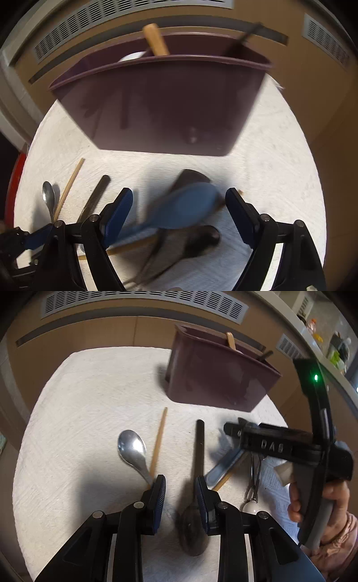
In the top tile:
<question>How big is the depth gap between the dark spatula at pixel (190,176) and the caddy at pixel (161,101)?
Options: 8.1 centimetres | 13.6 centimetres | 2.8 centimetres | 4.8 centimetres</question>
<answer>4.8 centimetres</answer>
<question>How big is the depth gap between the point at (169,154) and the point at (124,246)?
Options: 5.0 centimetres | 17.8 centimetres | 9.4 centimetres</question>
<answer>5.0 centimetres</answer>
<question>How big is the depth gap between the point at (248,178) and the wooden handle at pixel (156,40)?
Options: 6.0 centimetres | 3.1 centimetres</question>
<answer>3.1 centimetres</answer>
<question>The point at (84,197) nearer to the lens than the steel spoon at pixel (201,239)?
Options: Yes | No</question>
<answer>No</answer>
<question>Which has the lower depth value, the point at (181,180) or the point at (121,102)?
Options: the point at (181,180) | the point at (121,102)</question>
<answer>the point at (121,102)</answer>
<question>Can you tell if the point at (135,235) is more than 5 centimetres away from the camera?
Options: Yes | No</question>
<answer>Yes</answer>
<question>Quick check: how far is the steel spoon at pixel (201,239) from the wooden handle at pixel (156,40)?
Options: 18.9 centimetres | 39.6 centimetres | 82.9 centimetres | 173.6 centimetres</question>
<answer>18.9 centimetres</answer>
